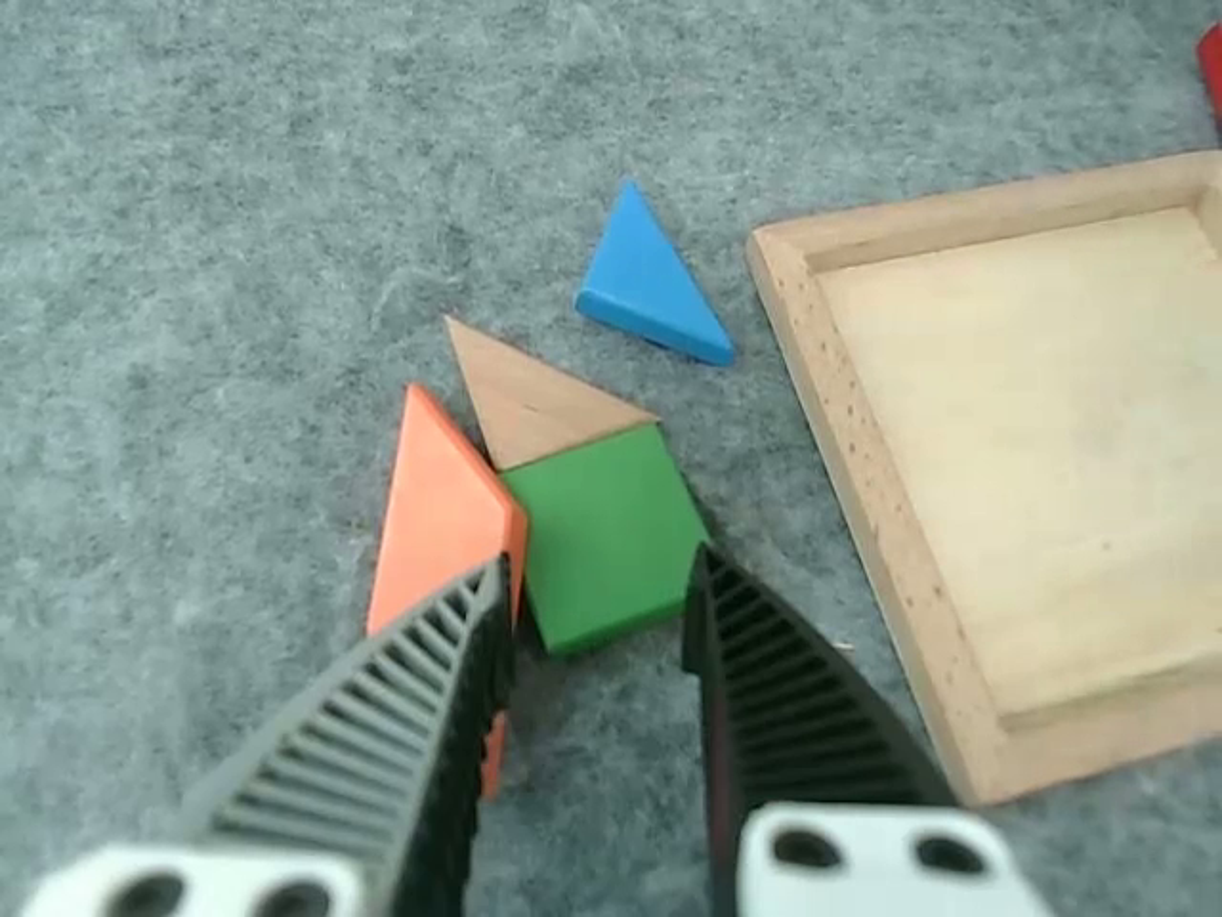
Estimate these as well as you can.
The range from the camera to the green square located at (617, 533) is 15.5 centimeters.
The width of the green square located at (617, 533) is 3.2 centimeters.
